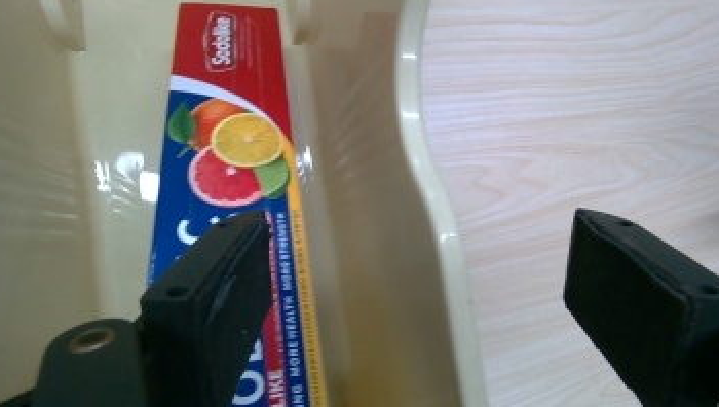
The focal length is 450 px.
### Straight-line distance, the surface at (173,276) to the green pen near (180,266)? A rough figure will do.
I don't see the green pen anywhere in the frame.

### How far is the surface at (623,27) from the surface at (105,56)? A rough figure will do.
Measured point to point, the surface at (623,27) and the surface at (105,56) are 40 cm apart.

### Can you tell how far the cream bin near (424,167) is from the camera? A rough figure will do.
Looking through the camera, the cream bin near (424,167) is about 16 cm away.

